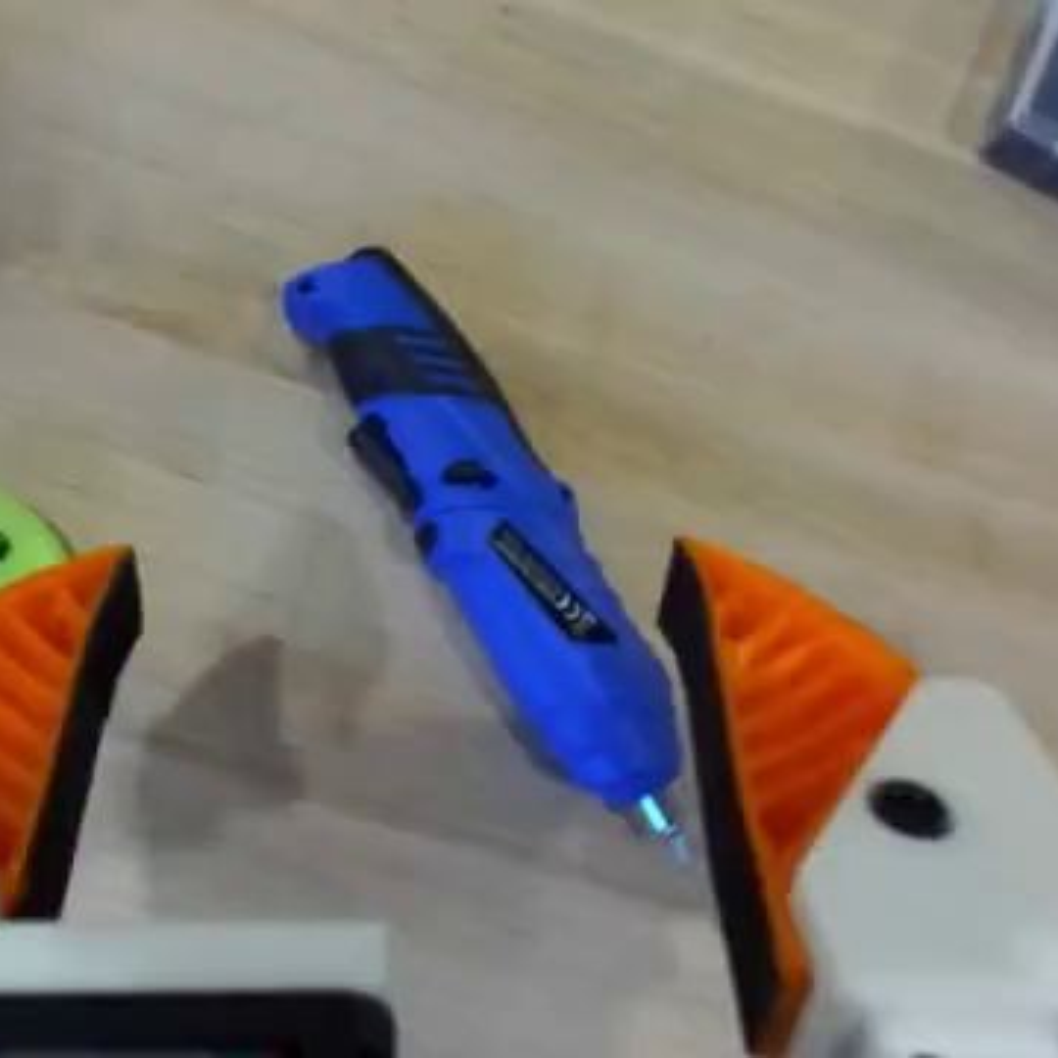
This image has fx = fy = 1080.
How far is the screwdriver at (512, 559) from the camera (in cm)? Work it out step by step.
True size ~ 22.0 cm
Edges: (338, 260), (674, 837)
Size in pixels = sqrt((674 - 338)**2 + (837 - 260)**2) = 668 px
Distance from the camera = focal length * true size / size in pixels = 1080 * 22.0 / 668 = 35.6 cm
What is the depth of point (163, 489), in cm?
37.1
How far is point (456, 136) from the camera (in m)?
0.413
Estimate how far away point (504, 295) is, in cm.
40.1
